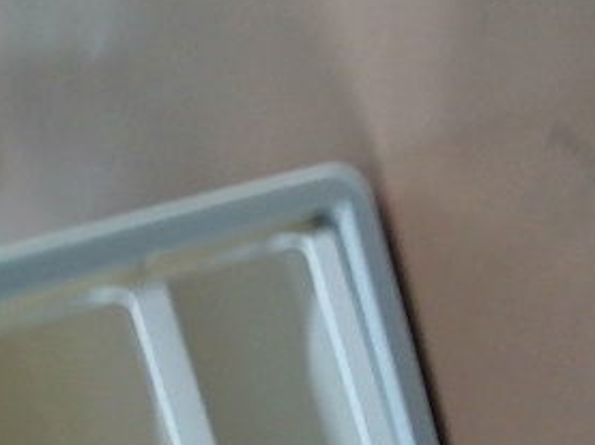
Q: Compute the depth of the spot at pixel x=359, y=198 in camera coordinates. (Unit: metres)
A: 0.282 m.
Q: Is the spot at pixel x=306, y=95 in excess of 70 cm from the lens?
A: No.
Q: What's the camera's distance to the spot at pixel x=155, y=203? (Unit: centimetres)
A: 42.2 cm.
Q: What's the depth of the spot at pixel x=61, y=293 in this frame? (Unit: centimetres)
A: 22.4 cm.
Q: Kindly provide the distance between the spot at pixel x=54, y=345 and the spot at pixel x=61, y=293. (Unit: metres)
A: 0.015 m.
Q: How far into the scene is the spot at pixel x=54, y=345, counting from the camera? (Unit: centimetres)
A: 22.6 cm.
